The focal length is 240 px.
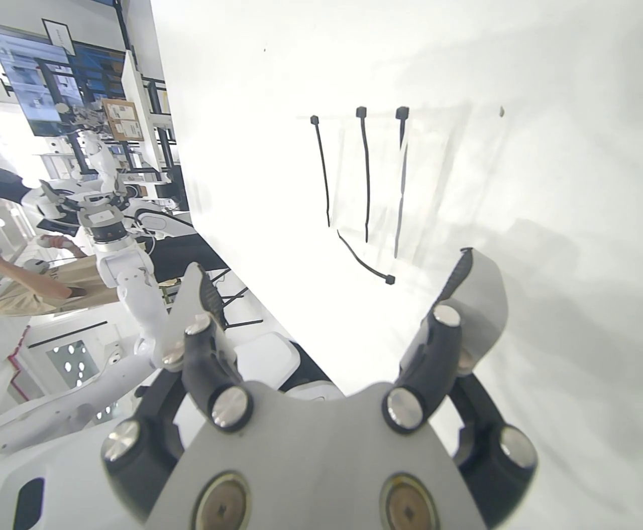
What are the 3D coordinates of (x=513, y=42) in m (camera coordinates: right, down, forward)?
(0.082, -0.092, 0.099)

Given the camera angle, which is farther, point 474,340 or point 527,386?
point 527,386

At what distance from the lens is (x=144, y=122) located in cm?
128.9

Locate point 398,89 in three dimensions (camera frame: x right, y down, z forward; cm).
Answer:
(4.6, -10.2, 14.1)

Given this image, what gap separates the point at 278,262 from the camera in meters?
0.330

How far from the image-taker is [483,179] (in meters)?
0.119

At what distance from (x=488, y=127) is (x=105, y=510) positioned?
0.625 metres

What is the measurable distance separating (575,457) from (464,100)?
0.193m

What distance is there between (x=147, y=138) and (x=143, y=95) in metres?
0.232

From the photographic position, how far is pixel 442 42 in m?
0.119

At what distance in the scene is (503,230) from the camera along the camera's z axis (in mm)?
118

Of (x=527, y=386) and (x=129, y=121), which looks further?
(x=129, y=121)

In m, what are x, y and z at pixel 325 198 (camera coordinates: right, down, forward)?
(0.001, -0.052, 0.218)

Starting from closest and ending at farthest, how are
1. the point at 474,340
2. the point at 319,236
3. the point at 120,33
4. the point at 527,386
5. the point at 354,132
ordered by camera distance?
the point at 474,340 → the point at 527,386 → the point at 354,132 → the point at 319,236 → the point at 120,33

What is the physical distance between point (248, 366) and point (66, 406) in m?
0.425

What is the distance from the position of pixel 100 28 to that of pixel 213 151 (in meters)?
5.158

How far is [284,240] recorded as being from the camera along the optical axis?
0.298 metres

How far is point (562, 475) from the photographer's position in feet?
0.394

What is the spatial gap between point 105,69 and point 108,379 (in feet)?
15.900

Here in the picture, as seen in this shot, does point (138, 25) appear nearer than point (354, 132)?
No

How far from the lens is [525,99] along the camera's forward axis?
10.1cm

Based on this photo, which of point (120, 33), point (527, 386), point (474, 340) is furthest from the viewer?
point (120, 33)

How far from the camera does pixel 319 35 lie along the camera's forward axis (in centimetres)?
17.8
